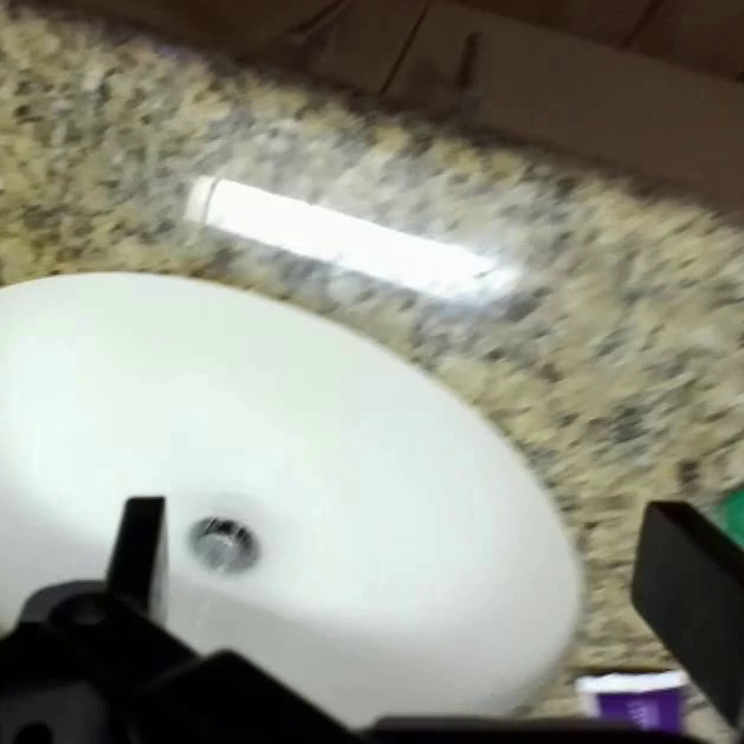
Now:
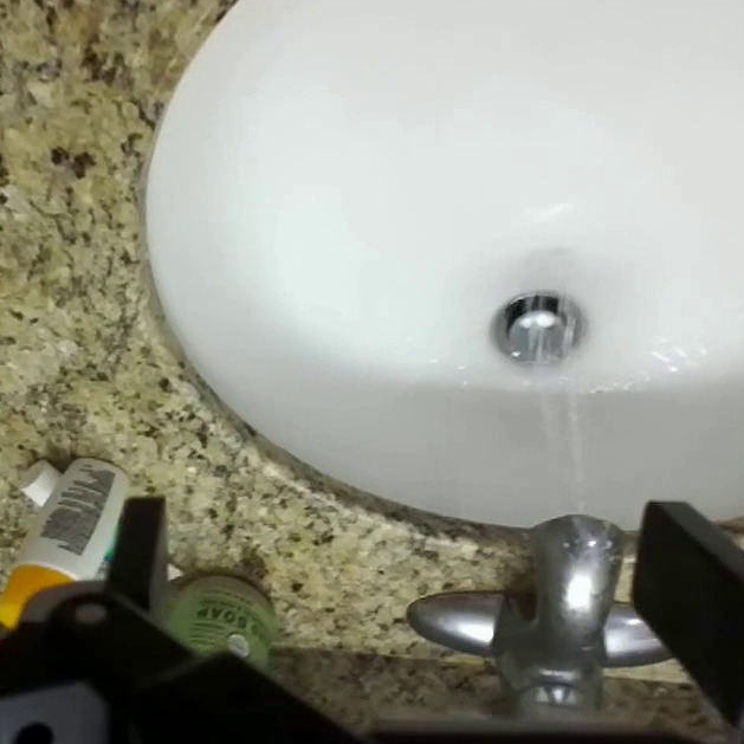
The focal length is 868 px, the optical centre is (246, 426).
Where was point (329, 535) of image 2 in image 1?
out of view
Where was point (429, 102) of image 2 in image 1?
[116, 404]
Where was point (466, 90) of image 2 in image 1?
[142, 406]
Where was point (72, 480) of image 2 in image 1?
out of view
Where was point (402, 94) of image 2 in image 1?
[98, 391]
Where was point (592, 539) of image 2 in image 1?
hidden
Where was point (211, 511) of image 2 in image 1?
out of view
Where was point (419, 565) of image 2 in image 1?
hidden
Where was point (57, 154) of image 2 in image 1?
out of view
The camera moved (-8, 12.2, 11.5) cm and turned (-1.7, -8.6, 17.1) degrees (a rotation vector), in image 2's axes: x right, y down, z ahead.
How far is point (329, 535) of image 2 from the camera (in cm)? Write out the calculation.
Match in image 1: out of view, so can't triangulate
Depth ≈ 50.7 cm
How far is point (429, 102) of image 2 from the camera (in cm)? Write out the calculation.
Match in image 1: (116, 404)
Lens distortion: small
With the camera's turn undone = (116, 404) rotated by (1.7, 8.6, -17.1) degrees = (241, 399)
Parallax in y = 399 - 102 = 297 px
Pixels from centre = 399 - 426 = -27 px
Depth = (focal length × move down - pixels from centre × move ahead) / parallax = (868 × 12.2 - (-27) × 11.5) / 297 = (10589.6 - (-310.5)) / 297 = 10900.1 / 297 = 36.7 cm
